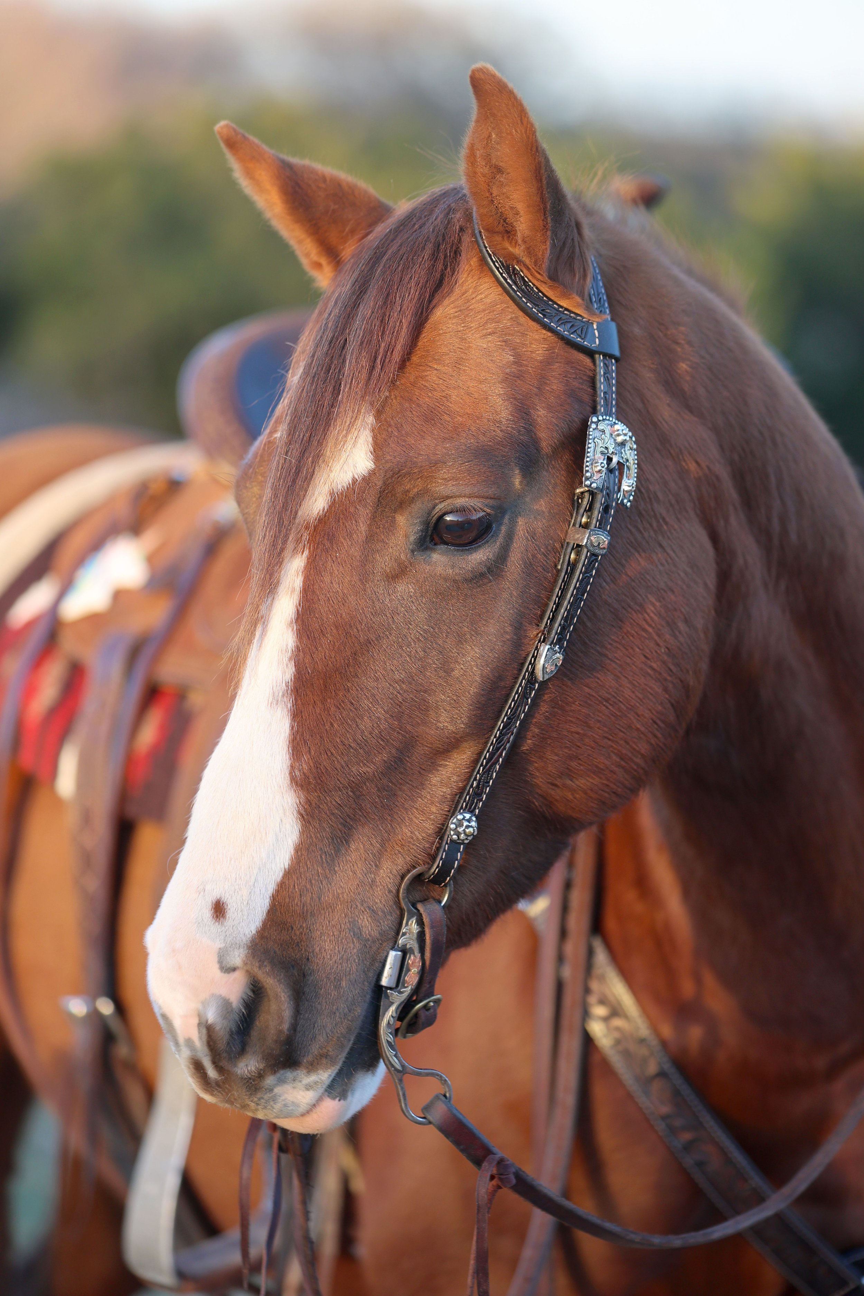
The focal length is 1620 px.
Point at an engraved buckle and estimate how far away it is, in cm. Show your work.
Location: (610, 454)
Edges: (600, 415), (625, 507)
Apparent size = √((625 - 600)² + (507 - 415)²) = 95 px
Real size ≈ 6.0 cm
Depth = focal length × real size / apparent size = 1620 × 6.0 / 95 = 102.3 cm
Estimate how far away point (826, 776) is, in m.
1.176
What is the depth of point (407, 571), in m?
0.988
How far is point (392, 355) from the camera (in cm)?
100.8
